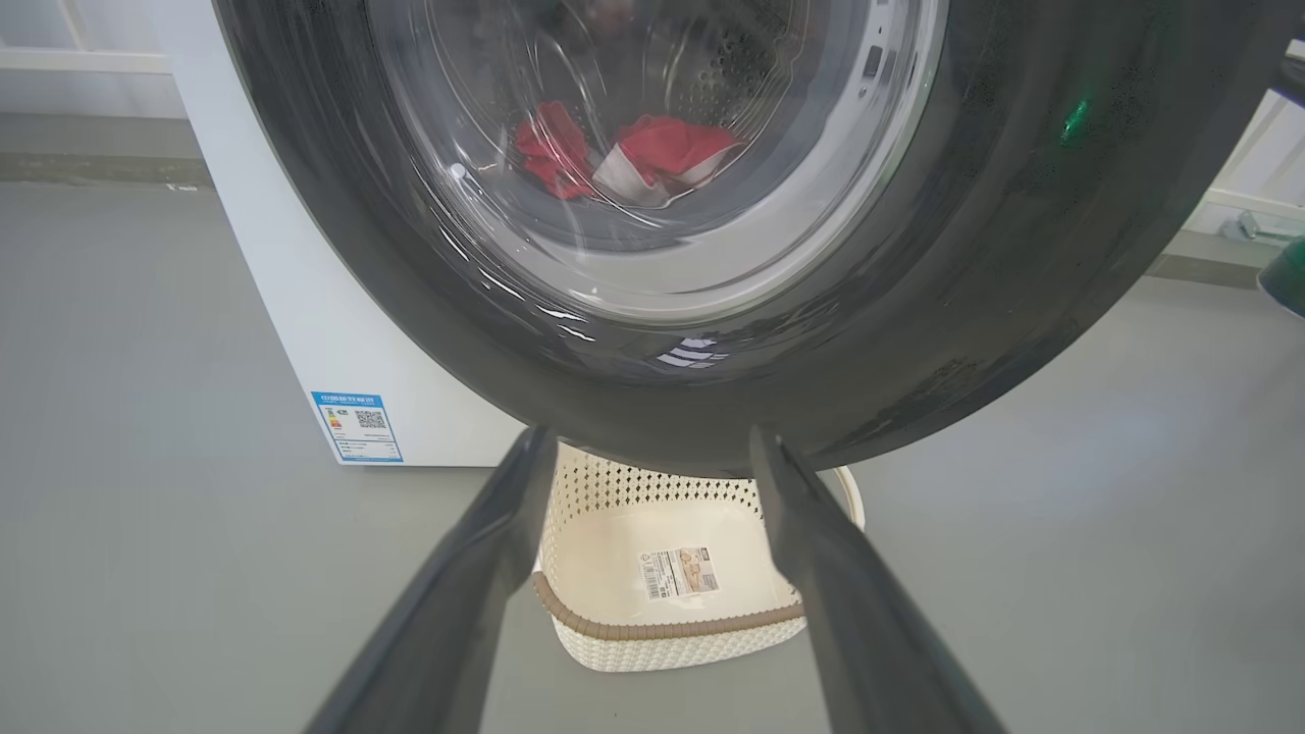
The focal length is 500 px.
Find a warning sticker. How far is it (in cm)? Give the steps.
Position in the image: (677, 569)
Opposite edges: (643, 578), (713, 567)
Size in pixels = √((713 − 643)² + (578 − 567)²) = 71 px
True size ≈ 7.5 cm
Depth = focal length × true size ÷ size in pixels = 500 × 7.5 ÷ 71 = 52.8 cm
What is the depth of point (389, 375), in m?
0.477
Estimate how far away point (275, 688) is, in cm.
41.1
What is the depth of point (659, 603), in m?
0.494
